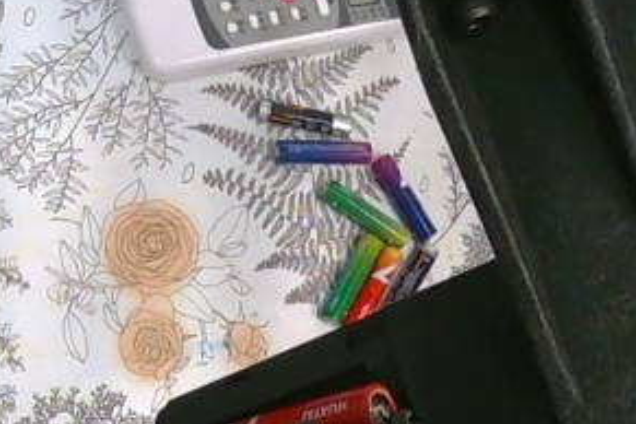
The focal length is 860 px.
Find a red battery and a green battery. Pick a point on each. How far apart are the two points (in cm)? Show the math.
Red battery: at (355, 418), depth ≈ 15.5 cm
Green battery: at (350, 204), depth ≈ 38.1 cm
Difference in the image plane ≈ 7.1 cm
Depth difference = 38.1 − 15.5 = 22.6 cm
Straight-line distance = √(difference in the image plane² + depth difference²) = √(7.1² + 22.6²) = 23.7 cm
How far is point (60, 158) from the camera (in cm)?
35.1
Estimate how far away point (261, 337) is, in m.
0.371
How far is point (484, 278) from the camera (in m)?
0.146
